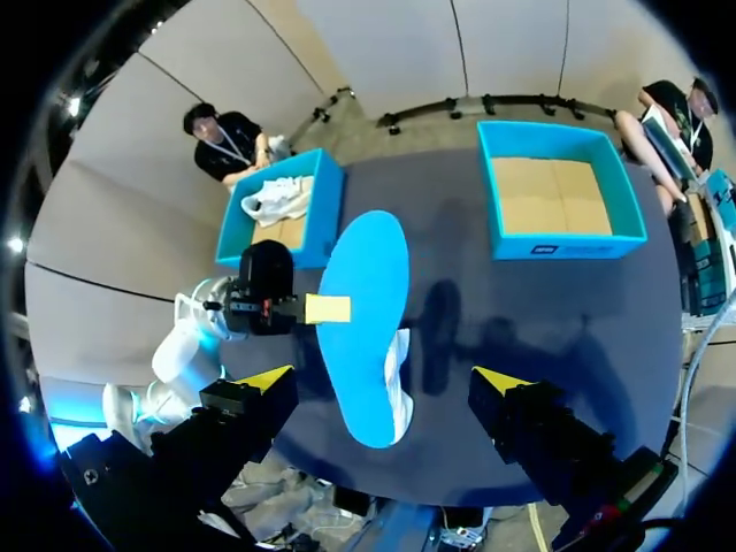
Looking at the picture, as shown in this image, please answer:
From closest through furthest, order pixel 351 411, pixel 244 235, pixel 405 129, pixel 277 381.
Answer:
1. pixel 277 381
2. pixel 351 411
3. pixel 244 235
4. pixel 405 129

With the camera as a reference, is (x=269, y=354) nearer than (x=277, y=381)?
No

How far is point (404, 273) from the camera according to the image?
0.673ft

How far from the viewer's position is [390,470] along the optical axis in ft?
1.592

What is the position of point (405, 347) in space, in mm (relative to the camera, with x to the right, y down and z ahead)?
(48, 145, 526)

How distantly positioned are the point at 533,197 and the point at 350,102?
2218 mm

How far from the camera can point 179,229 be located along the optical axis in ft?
4.185

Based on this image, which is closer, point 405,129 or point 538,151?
point 538,151

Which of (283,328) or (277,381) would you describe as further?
(283,328)

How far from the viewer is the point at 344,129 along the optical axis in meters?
1.821

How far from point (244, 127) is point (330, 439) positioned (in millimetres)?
1701

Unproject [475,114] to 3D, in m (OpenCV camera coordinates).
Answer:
(0.713, -1.310, 1.452)

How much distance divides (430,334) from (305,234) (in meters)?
0.362

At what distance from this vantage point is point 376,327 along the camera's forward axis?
20.3cm

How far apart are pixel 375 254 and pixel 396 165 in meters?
0.537

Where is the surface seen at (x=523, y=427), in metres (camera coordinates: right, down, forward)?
(0.048, 0.049, 0.061)

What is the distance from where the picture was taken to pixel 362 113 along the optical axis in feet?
5.909

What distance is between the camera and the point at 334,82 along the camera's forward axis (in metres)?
1.725

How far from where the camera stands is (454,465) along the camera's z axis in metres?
0.442

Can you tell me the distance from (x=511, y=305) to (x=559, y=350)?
162 millimetres

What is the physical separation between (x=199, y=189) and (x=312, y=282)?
1.598 metres

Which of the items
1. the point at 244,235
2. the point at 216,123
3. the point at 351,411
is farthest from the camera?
the point at 216,123

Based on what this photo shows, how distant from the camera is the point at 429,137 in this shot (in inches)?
60.15
